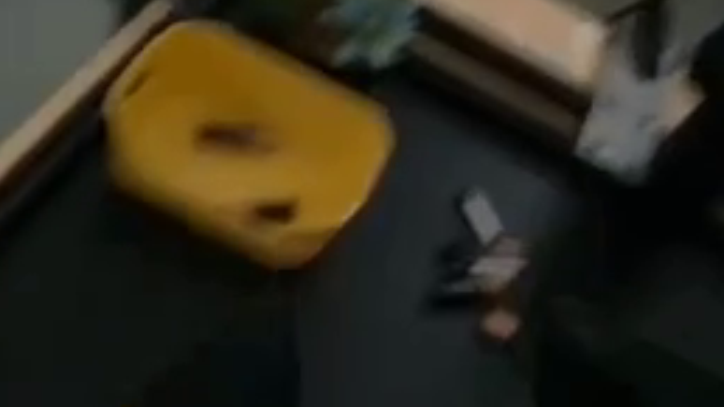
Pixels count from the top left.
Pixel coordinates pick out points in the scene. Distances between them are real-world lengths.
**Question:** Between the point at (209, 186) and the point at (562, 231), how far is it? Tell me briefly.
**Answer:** Somewhere around 246 millimeters.

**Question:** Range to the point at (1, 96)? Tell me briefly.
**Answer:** The camera is 1548 millimeters from the point at (1, 96).

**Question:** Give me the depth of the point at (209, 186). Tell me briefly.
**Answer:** Around 553 millimeters.

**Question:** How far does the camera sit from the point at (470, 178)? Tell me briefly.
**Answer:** That's 634 millimeters.

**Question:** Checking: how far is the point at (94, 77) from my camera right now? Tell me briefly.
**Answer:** The point at (94, 77) sits about 567 millimeters away.

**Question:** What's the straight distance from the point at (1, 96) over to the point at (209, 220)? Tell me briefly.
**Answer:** The distance is about 1174 millimeters.

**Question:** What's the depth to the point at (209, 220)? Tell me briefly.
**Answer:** It's roughly 523 millimeters from the lens.

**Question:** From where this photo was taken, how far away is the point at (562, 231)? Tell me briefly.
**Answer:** Close to 632 millimeters.

